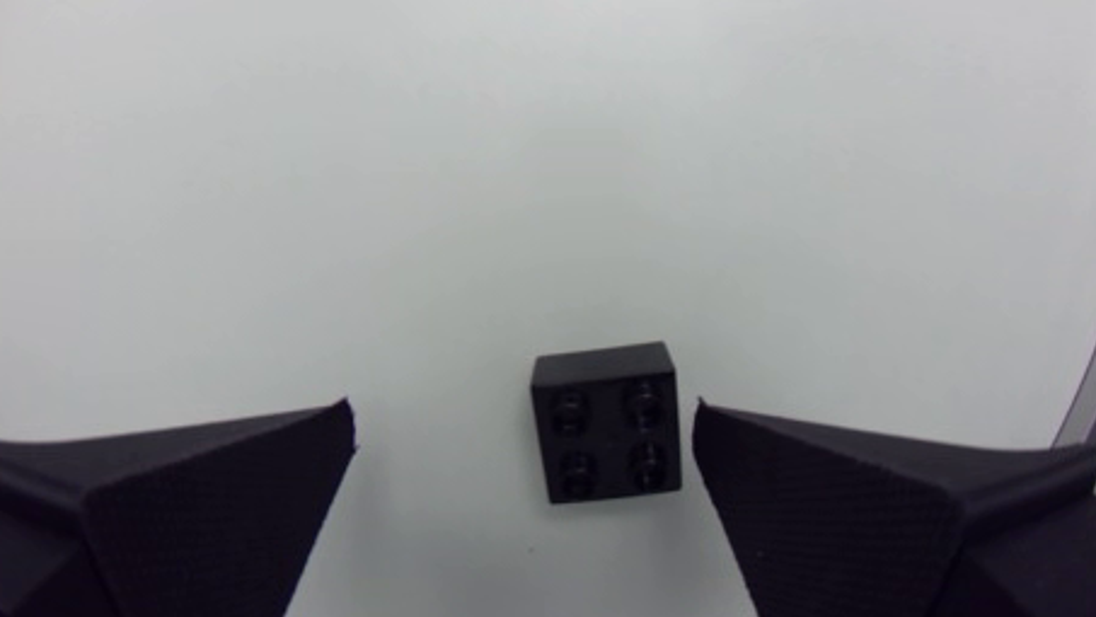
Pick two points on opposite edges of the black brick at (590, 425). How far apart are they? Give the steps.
True size ≈ 3.1 cm
Edges: (538, 432), (677, 415)
Size in pixels = sqrt((677 - 538)^2 + (432 - 415)^2) = 140 px
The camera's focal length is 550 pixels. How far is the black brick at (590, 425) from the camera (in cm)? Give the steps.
Distance from the camera = focal length * true size / size in pixels = 550 * 3.1 / 140 = 12.2 cm
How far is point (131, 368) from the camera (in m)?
0.152
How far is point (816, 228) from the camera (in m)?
0.120
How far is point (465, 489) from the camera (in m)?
0.144
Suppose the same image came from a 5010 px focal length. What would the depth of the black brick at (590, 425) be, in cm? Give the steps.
Distance from the camera = focal length * true size / size in pixels = 5010 * 3.1 / 140 = 110.9 cm
